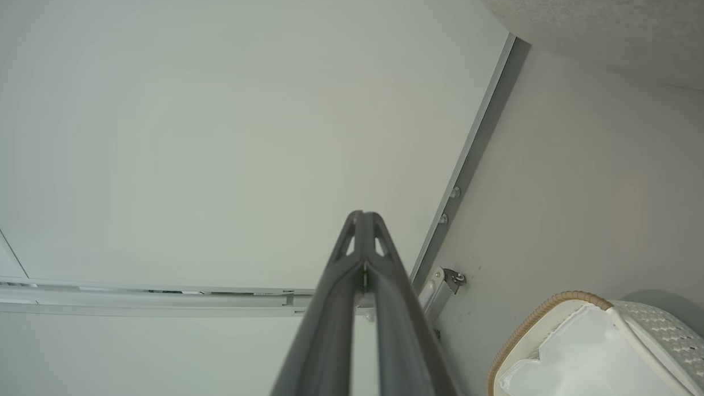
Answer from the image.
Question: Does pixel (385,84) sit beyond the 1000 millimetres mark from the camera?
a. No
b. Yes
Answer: a.

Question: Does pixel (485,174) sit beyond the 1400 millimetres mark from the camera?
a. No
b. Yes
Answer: a.

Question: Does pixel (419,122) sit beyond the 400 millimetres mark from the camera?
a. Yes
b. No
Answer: a.

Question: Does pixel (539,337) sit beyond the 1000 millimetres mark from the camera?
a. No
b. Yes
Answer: a.

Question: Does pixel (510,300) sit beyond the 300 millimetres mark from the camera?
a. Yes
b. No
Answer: a.

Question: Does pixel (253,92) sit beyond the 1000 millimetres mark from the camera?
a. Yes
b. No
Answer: b.

